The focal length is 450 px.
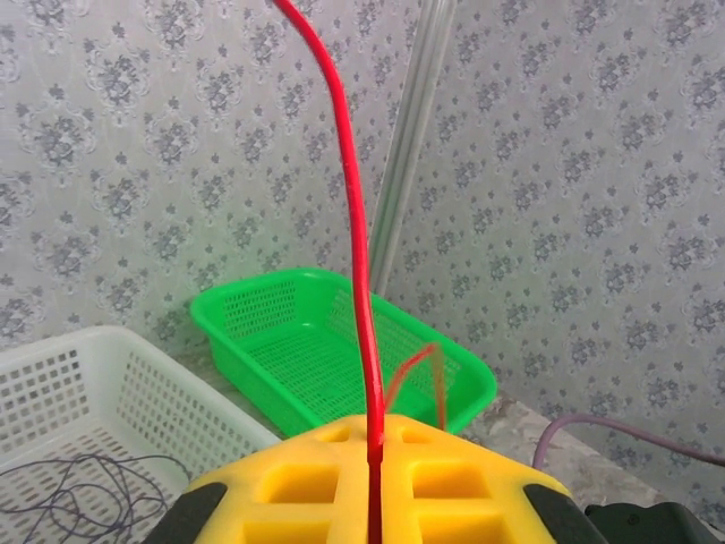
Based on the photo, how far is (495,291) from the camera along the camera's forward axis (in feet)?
2.539

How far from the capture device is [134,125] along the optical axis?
19.30 inches

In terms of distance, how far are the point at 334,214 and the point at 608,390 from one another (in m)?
0.527

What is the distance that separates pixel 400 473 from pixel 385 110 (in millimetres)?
774

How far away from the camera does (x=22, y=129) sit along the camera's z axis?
1.377ft

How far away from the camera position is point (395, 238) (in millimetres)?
894

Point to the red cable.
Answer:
[358,283]

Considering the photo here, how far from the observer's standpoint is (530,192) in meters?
0.703

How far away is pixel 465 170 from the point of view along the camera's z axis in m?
0.772

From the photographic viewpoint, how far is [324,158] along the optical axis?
718mm

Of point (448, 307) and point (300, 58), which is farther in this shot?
point (448, 307)

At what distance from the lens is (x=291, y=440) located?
0.255ft

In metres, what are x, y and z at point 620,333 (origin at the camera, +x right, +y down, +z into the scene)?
(0.372, 0.090, 0.651)

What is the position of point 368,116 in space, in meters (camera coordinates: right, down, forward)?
(0.001, -0.264, 0.750)

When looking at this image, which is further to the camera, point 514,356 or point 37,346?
point 514,356

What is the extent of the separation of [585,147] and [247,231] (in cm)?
51.0

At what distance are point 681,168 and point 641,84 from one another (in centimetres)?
12.2

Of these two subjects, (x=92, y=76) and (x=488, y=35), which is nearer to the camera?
(x=92, y=76)
